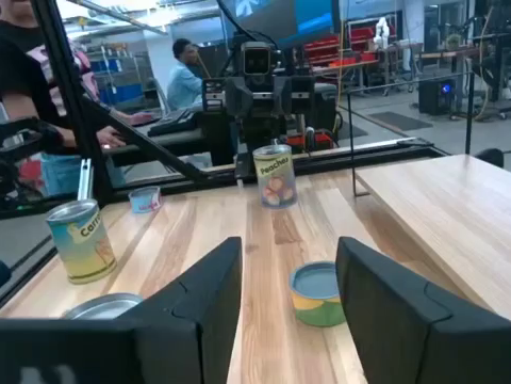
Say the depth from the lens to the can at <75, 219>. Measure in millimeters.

About 446 millimeters from the camera.

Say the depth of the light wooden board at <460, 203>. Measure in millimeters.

About 425 millimeters from the camera.

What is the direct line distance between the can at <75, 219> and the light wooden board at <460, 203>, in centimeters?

Around 49.2 centimeters, point to point.

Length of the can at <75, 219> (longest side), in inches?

Best guess, 4.4 inches.

